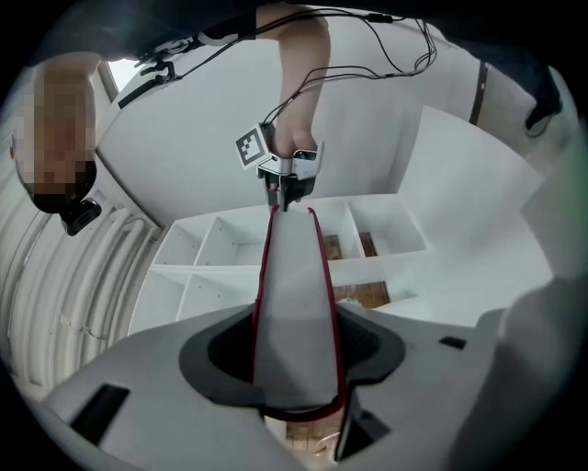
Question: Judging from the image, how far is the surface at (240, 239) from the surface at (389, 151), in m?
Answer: Estimated: 1.01 m.

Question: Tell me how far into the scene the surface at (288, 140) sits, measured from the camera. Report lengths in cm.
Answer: 22 cm.

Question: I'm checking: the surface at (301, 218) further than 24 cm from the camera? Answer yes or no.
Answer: No

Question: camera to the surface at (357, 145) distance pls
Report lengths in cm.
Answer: Somewhere near 64 cm.

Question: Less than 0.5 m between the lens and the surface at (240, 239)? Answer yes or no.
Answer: No

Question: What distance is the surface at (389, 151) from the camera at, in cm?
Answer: Estimated at 64 cm.

